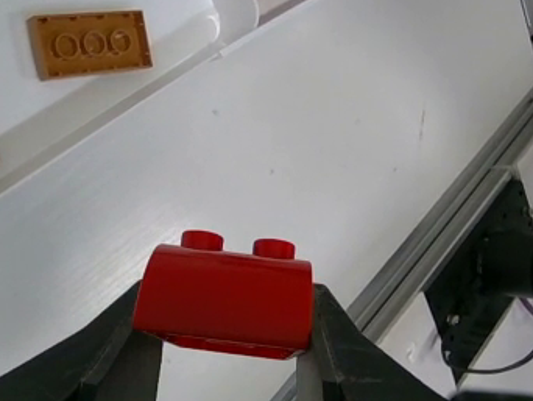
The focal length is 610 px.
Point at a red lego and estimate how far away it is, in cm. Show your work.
Location: (206, 297)
Opposite edges: (142, 282), (312, 304)
Size in the image = √((312 - 142)² + (304 - 282)²) = 171 px
Physical size ≈ 3.3 cm
Depth = focal length · physical size / size in the image = 610 · 3.3 / 171 = 11.8 cm
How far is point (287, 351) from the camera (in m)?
0.120
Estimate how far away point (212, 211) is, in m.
0.402
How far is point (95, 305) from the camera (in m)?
0.352
